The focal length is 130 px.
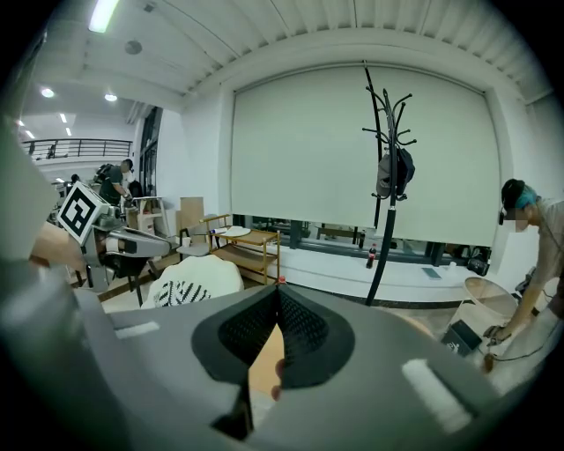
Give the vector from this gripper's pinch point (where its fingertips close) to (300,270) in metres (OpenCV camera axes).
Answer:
(0.250, 0.488, 1.195)

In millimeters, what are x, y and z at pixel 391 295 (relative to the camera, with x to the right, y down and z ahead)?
(1072, 725, 914)

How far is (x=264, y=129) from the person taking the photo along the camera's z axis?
144.3cm

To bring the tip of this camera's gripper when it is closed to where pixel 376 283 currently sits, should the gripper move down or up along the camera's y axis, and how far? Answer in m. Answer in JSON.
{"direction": "down", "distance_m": 0.387}

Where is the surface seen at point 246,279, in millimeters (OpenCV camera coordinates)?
(-360, 718, 1450)

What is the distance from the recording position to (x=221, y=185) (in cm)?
164.9

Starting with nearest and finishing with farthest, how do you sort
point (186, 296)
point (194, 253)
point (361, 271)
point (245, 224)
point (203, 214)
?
point (186, 296) < point (361, 271) < point (194, 253) < point (203, 214) < point (245, 224)

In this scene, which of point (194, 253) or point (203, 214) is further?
point (203, 214)

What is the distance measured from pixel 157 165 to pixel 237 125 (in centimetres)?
253.4

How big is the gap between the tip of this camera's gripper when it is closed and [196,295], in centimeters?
104.3

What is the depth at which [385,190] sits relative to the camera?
2.313ft

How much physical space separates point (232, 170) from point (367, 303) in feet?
6.752

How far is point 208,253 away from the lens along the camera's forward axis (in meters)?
1.290

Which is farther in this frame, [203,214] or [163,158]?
[163,158]

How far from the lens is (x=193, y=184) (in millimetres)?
1840

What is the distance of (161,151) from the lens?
90.91 inches

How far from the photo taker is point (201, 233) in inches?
64.77

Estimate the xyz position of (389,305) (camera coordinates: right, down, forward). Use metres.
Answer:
(1.080, 0.841, 0.923)

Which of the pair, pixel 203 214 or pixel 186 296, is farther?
pixel 203 214

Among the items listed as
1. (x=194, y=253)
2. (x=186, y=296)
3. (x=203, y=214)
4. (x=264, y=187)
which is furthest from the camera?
(x=203, y=214)

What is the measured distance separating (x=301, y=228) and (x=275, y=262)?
56.7 centimetres

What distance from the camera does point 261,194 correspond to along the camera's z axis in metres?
1.592

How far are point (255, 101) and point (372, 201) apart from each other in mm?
1869

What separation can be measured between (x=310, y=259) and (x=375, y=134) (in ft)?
4.669

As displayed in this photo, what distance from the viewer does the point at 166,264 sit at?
1.492m

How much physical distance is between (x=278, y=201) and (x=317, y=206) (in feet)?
1.480

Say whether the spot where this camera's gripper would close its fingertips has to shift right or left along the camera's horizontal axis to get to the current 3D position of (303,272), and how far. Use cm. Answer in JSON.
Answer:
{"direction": "right", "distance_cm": 27.6}
